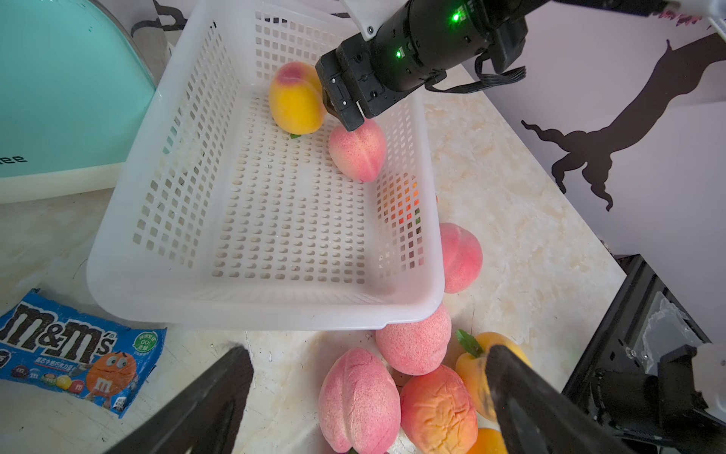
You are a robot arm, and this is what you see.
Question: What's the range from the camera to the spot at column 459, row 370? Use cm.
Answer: 29.4 cm

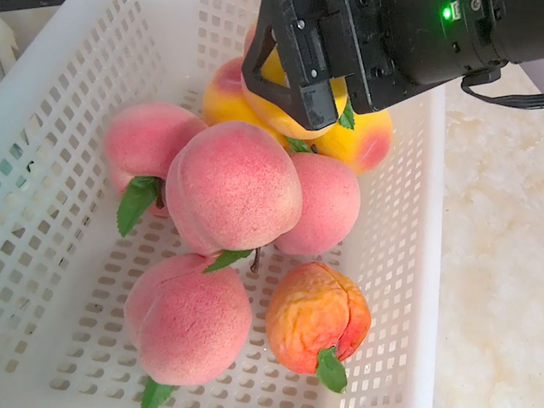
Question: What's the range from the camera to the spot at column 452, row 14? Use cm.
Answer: 17.3 cm

